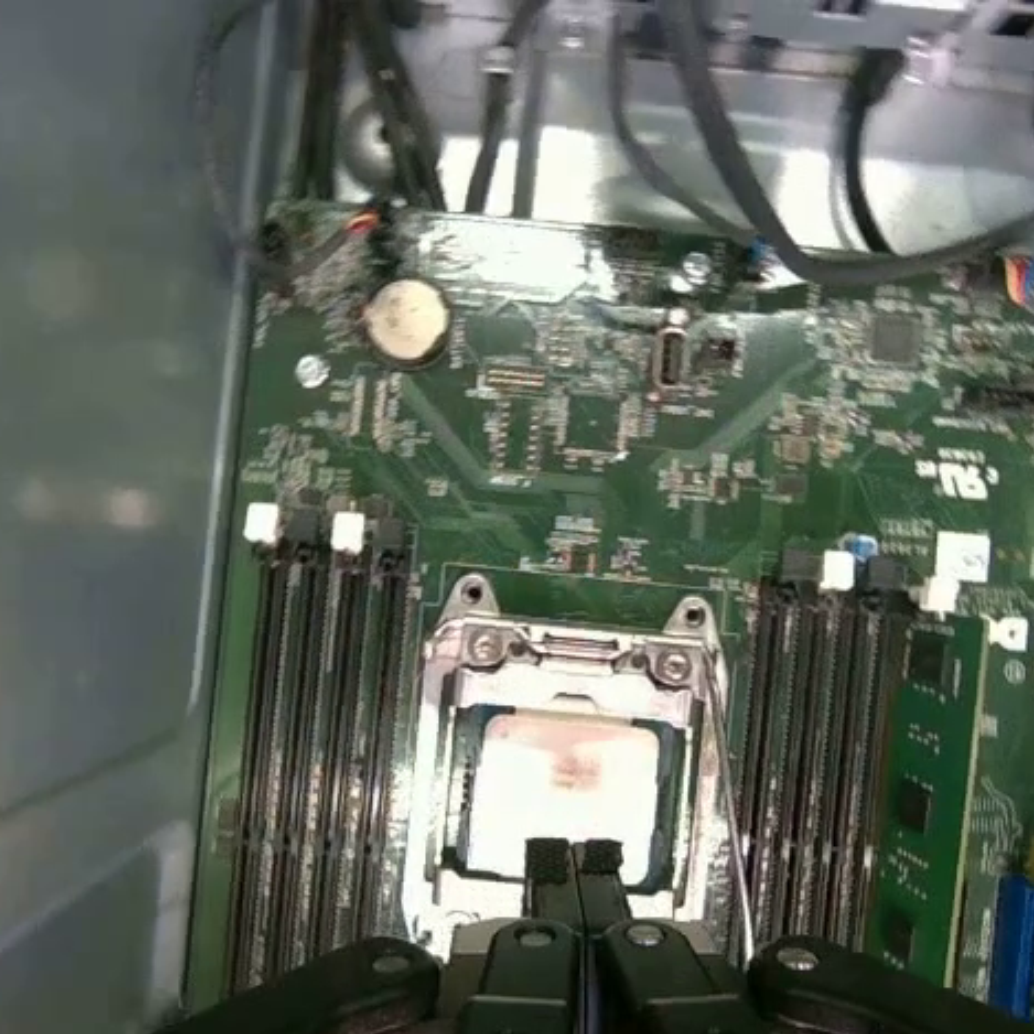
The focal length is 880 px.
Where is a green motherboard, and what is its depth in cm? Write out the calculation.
Location: (583, 490)
Edges: (711, 927), (749, 253)
Span in pixels = sqrt((749 - 711)^2 + (927 - 253)^2) = 675 px
True span ≈ 16.9 cm
Depth = focal length * true span / span in pixels = 880 * 16.9 / 675 = 22.0 cm
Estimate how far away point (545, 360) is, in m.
0.222
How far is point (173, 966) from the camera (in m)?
0.218
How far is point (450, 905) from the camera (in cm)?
21.2
